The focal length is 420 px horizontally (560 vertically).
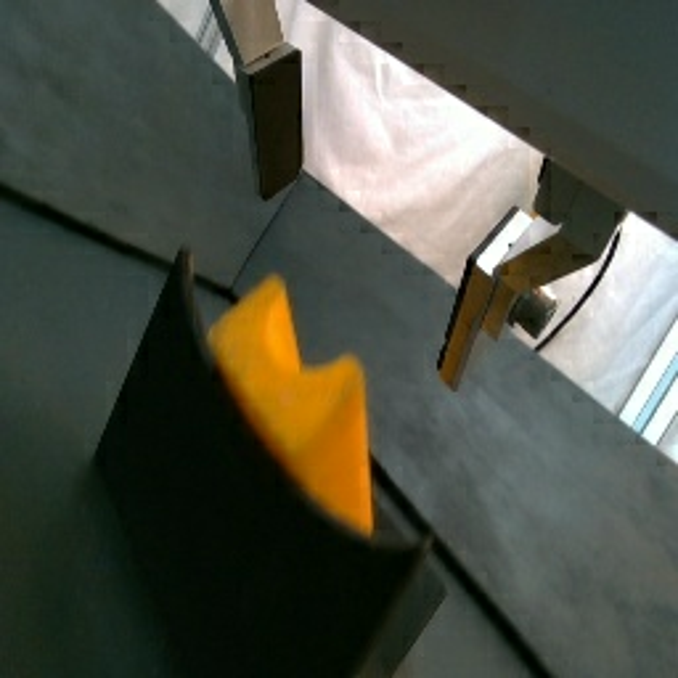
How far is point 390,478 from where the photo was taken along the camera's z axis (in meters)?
0.340

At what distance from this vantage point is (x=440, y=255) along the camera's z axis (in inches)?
22.11

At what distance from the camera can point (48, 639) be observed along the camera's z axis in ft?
0.364

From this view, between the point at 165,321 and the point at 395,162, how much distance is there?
1.757ft

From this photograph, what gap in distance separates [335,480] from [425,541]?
0.131 ft

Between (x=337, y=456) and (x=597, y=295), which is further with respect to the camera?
(x=597, y=295)

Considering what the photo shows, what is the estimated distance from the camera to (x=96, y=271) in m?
0.301

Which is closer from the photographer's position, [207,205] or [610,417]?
[610,417]

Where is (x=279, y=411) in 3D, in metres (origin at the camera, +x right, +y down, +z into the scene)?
(-0.015, 0.015, 0.121)

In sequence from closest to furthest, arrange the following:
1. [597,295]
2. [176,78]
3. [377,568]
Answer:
1. [377,568]
2. [176,78]
3. [597,295]

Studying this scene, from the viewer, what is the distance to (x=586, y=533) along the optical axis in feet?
1.034

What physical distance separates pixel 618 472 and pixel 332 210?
376mm

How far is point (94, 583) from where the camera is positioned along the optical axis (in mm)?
130

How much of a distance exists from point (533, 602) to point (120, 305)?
32.7 cm

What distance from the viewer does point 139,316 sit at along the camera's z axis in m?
0.292

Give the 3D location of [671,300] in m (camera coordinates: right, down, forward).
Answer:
(0.370, -0.034, 0.446)

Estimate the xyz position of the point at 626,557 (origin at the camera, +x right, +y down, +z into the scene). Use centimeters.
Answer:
(22.0, 12.0, 30.6)

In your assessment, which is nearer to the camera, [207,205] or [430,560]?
[430,560]

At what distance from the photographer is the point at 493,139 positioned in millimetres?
558

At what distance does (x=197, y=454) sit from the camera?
138 millimetres

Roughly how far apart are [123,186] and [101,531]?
282mm

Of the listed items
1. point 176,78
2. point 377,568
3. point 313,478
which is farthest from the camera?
point 176,78

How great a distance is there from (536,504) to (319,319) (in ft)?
0.778
